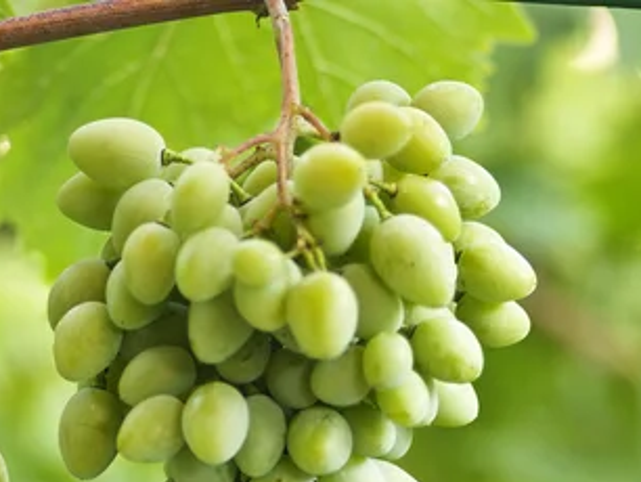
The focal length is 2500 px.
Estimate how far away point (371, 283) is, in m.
0.629
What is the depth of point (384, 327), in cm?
63.1
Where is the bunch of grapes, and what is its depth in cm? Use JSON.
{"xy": [281, 371], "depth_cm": 64.2}
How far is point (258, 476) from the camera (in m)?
0.637
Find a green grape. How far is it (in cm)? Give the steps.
Position in the image: (116, 151)
Edge pixels: (70, 145), (160, 156)
Span in the image = √((160 − 70)² + (156 − 145)²) = 91 px
Real span ≈ 2.4 cm
Depth = focal length × real span / span in the image = 2500 × 2.4 / 91 = 65.9 cm
